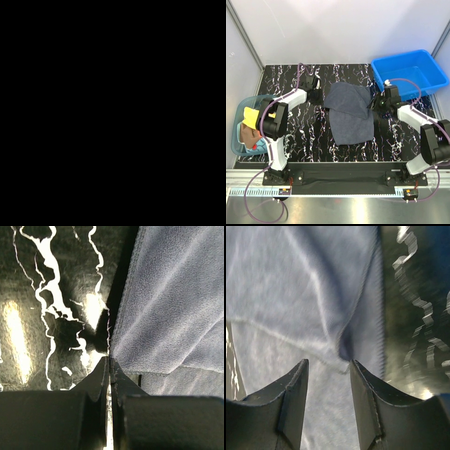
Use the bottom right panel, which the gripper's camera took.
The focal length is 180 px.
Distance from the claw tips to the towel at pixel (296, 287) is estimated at 0.139 m.
